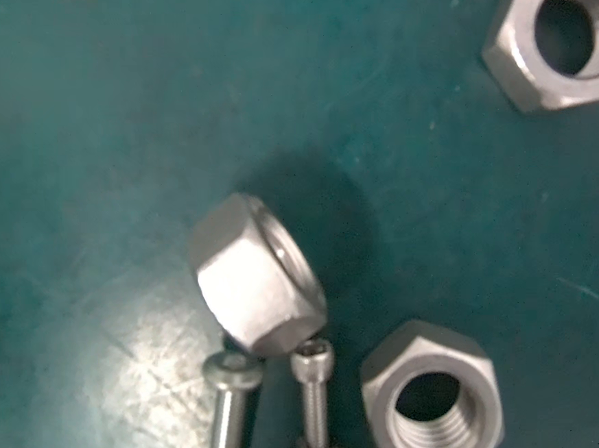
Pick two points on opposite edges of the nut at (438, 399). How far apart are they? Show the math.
Real size ≈ 2.3 cm
Edges: (367, 416), (498, 386)
Size in pixels = √((498 - 367)² + (416 - 386)²) = 134 px
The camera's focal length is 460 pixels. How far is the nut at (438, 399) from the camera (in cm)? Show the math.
Depth = focal length × real size / size in pixels = 460 × 2.3 / 134 = 7.9 cm
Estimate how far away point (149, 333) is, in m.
0.10
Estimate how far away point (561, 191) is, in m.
0.09
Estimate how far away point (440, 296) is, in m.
0.09
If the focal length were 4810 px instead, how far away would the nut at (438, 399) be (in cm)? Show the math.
Depth = focal length × real size / size in pixels = 4810 × 2.3 / 134 = 82.6 cm
